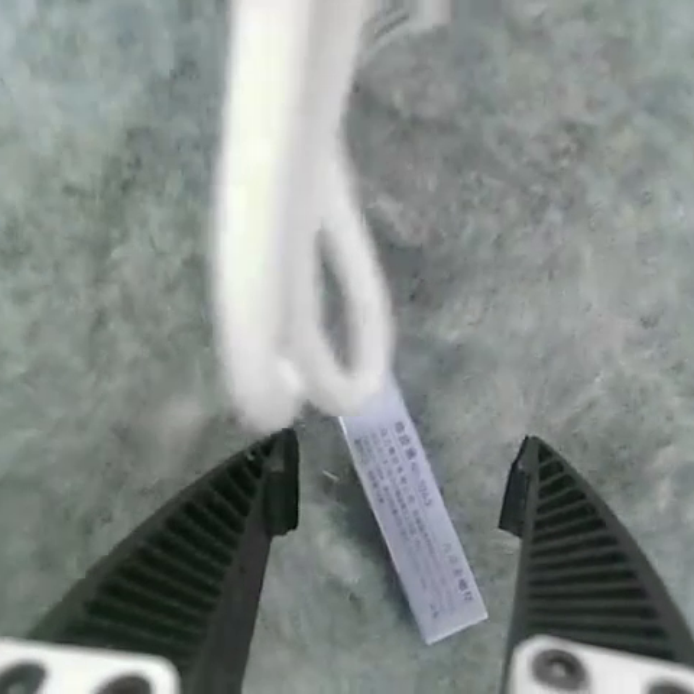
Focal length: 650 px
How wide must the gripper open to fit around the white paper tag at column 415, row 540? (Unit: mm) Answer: 16
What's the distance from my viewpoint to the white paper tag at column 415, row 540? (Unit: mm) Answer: 149
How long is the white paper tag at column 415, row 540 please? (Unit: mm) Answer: 58
